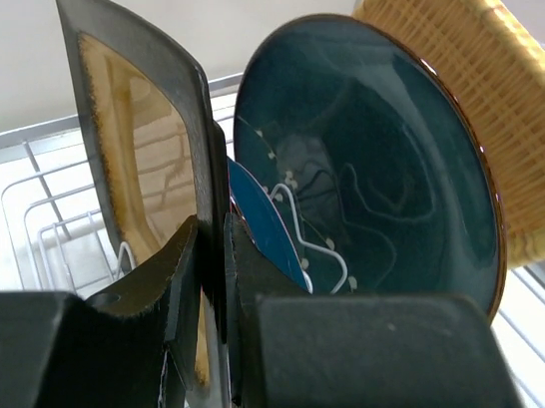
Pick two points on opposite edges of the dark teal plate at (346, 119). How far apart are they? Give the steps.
Real size ≈ 18.2 cm
Opposite edges: (271, 35), (491, 314)
Apparent size = sqrt((491 - 271)^2 + (314 - 35)^2) = 355 px
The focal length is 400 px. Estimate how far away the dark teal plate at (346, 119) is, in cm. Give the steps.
Depth = focal length * real size / apparent size = 400 * 18.2 / 355 = 20.5 cm
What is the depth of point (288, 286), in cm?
8.3
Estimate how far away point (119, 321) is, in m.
0.042
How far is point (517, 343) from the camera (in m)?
0.314
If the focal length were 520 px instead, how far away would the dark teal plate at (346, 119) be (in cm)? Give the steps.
Depth = focal length * real size / apparent size = 520 * 18.2 / 355 = 26.7 cm
